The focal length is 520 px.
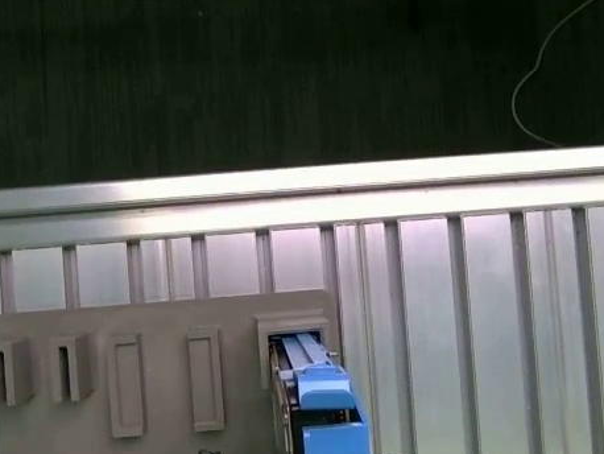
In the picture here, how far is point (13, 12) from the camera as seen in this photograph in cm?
111.6

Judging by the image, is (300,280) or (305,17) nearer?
(300,280)

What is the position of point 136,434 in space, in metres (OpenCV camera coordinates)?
(-0.095, 0.119, 0.289)

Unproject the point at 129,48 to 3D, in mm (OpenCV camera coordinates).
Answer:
(-377, -391, 1131)

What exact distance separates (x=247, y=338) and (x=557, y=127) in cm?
112.4

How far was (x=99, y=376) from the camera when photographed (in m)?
0.297

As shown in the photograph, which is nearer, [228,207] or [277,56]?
[228,207]

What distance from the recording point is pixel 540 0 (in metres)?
1.234

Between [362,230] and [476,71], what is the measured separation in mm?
1006

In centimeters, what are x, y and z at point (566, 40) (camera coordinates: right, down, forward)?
(60.0, -42.4, 123.1)

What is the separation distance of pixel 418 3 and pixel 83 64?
2.481 feet

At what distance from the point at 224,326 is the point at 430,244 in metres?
0.136

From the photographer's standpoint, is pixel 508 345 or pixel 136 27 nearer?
pixel 508 345

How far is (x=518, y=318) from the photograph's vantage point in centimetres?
33.1

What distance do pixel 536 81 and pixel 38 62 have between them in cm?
110.6

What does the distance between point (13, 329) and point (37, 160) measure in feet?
3.006

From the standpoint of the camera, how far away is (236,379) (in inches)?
11.97

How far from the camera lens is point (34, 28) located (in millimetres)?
1117

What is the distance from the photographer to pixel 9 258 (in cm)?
31.0

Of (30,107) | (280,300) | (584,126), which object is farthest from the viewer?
(584,126)

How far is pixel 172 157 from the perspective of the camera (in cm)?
111.9

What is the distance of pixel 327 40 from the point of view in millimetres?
1174

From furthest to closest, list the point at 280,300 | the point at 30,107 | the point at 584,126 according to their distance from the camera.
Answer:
the point at 584,126 > the point at 30,107 > the point at 280,300
